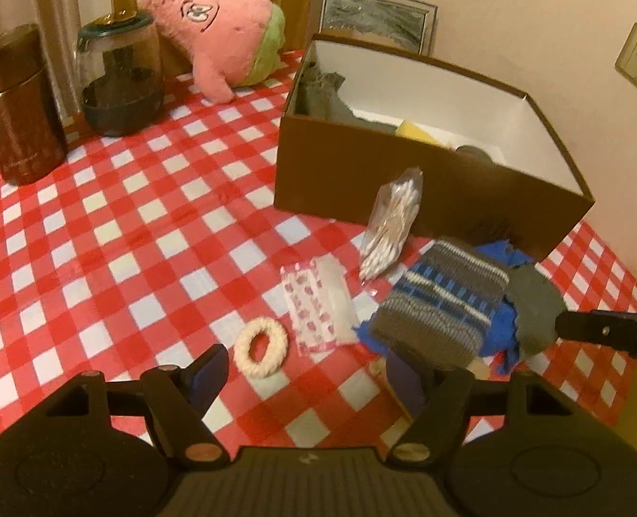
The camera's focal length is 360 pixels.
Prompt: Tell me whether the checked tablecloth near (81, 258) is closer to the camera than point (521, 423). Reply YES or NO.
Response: NO

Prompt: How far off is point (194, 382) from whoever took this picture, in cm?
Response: Maybe 10.0 centimetres.

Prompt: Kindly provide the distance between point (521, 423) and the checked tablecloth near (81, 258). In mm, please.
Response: Best guess: 368 millimetres.

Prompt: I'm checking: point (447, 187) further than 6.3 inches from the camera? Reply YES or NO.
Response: YES

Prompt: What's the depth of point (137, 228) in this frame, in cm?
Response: It's 33.2 centimetres away.

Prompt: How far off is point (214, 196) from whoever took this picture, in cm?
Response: 36.9 centimetres, roughly.

